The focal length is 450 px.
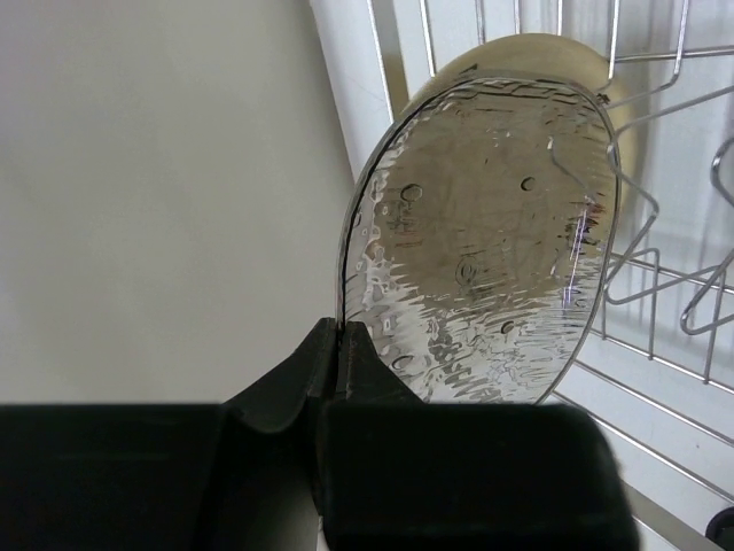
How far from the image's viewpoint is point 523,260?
192 mm

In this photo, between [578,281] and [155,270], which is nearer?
[578,281]

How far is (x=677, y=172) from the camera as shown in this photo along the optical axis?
23.6 cm

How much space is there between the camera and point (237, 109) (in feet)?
1.56

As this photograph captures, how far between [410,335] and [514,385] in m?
0.07

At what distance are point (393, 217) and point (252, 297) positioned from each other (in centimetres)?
42.1

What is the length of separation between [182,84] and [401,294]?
1.277ft

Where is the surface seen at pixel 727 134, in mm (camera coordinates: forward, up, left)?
(211, 69, -175)

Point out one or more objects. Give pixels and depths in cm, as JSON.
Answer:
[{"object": "smoky-grey plate", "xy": [493, 241], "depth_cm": 18.1}, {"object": "V-shaped dividers", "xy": [654, 214], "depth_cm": 25.6}, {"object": "tan plate", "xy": [522, 52], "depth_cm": 20.2}]

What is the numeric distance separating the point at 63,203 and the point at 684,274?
0.50 metres

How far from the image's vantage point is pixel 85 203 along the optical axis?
0.43 m

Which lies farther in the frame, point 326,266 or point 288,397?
point 326,266

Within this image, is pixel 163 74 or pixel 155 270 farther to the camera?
pixel 155 270

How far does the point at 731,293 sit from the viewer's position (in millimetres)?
240

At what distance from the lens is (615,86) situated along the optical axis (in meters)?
0.23

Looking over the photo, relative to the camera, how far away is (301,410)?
0.241ft

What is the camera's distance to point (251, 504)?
1.89 inches

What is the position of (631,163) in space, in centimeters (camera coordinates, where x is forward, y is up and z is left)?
(24.9, 6.5, -15.3)
